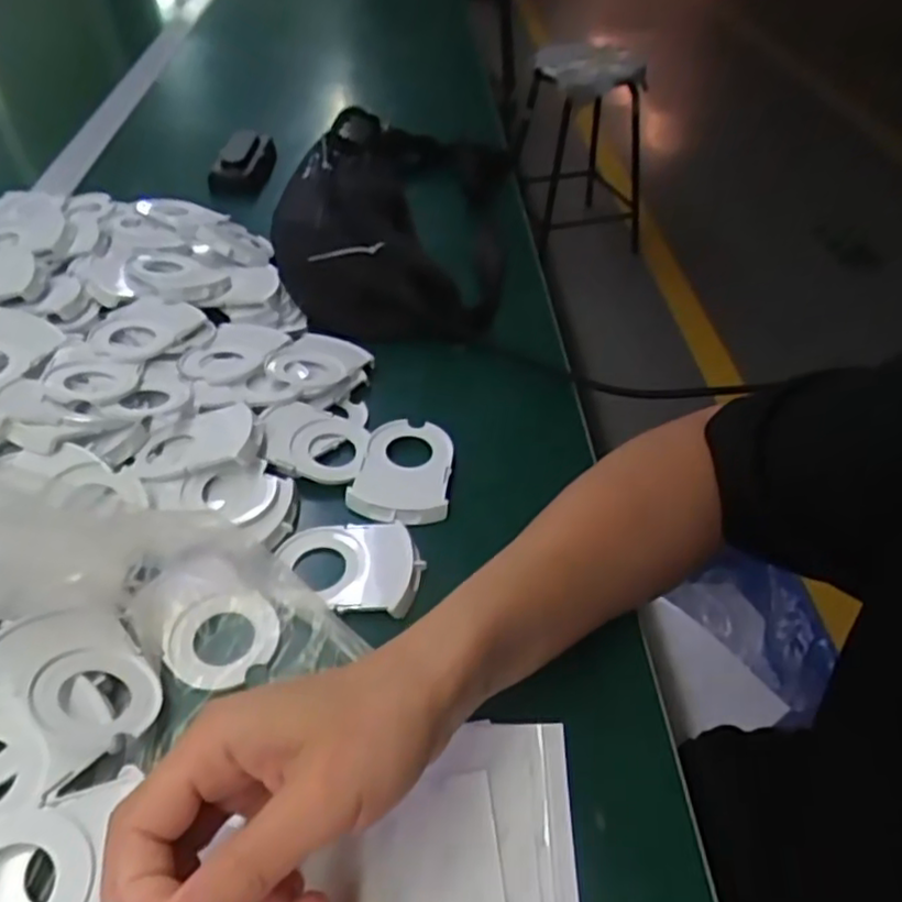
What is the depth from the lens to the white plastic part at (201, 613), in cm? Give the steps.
Edges: (163, 641), (279, 641)
True span across the view ≈ 5.7 cm
Span in the image = 279 − 163 = 116 px
Focal length ≈ 710 px
Depth = focal length × true span / span in the image = 710 × 5.7 / 116 = 34.9 cm
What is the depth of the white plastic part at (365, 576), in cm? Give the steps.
Edges: (279, 558), (417, 549)
True span across the view ≈ 7.5 cm
Span in the image = √((417 − 279)² + (558 − 549)²) = 138 px
Depth = focal length × true span / span in the image = 710 × 7.5 / 138 = 38.6 cm
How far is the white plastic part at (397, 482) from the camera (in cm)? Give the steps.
Edges: (346, 488), (448, 487)
True span across the view ≈ 6.2 cm
Span in the image = √((448 − 346)² + (488 − 487)²) = 102 px
Depth = focal length × true span / span in the image = 710 × 6.2 / 102 = 43.2 cm
